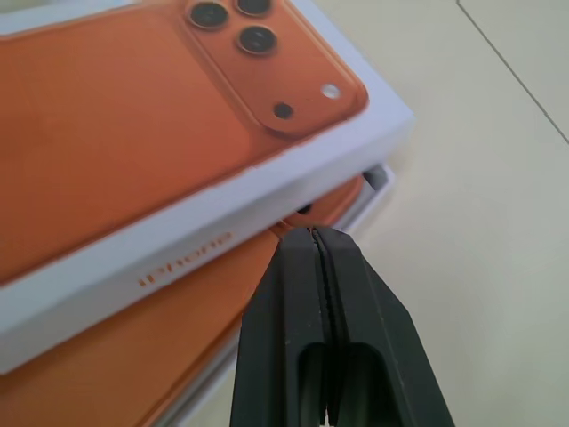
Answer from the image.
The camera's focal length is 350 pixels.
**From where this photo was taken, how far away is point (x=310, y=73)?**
13.8 cm from the camera.

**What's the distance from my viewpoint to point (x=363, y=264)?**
Point (x=363, y=264) sits about 7.2 cm away.

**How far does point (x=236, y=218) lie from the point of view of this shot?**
It's about 11.2 cm away.

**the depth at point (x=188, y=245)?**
10.7 cm.

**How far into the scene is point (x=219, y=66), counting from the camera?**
Its depth is about 13.2 cm.

